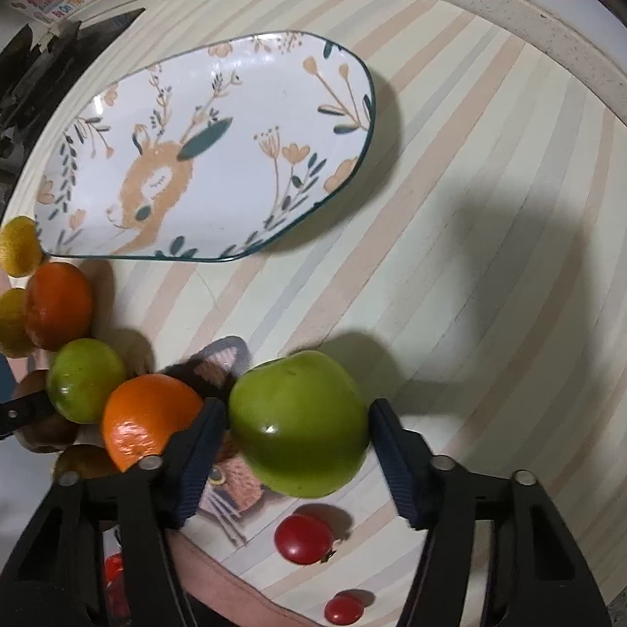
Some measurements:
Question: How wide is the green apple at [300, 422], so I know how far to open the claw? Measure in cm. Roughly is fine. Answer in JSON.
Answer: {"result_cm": 5}

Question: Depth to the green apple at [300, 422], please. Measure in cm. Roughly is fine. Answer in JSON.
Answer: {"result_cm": 9}

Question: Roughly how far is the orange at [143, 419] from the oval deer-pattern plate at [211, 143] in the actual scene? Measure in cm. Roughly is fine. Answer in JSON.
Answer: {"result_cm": 16}

